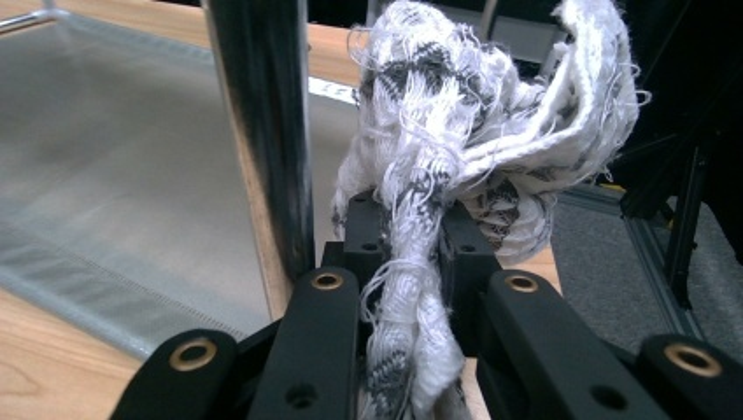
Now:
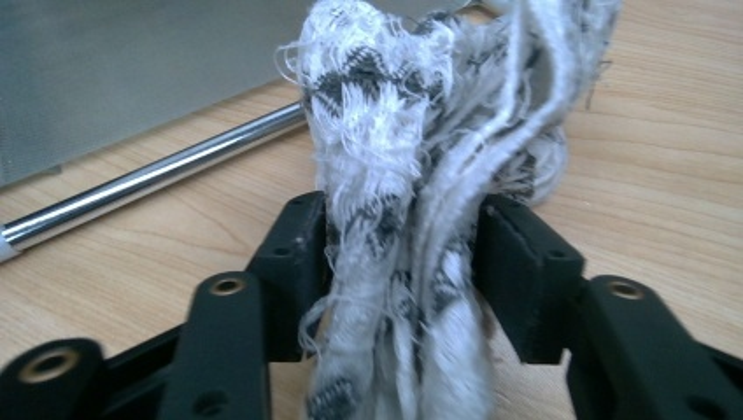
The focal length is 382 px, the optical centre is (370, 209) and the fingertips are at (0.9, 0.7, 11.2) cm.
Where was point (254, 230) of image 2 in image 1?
[47, 370]
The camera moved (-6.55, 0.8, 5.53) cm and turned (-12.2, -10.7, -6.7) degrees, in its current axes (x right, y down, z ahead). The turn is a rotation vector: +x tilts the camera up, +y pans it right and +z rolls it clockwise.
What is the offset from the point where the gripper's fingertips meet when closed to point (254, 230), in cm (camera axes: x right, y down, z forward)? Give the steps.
Match in image 1: (47, 370)
Lens distortion: small
Corrected for the turn = (47, 370) rotated by (12.2, 10.7, 6.7) degrees = (157, 240)
Shift in x = 157 - 254 = -97 px
Pixels from centre = 157 - 370 = -213 px
Depth = (focal length * move right - pixels from centre * move ahead) / shift = (382 * (-6.55) - (-213) * 5.53) / (-97) = (-2502.1 - (-1177.89)) / (-97) = -1324.21 / (-97) = 13.7 cm
Right of the camera = (x - centre x) * depth / focal length = (254 - 370) * 13.7 / 382 = -4.2 cm
Down from the camera = (y - centre y) * depth / focal length = (230 - 209) * 13.7 / 382 = 0.8 cm
Offset = (right, down, depth) - fingertips = (-4.2, 0.8, 13.7) - (0.9, 0.7, 11.2) = (-5.1, 0.1, 2.5) cm
Between the fingers? no
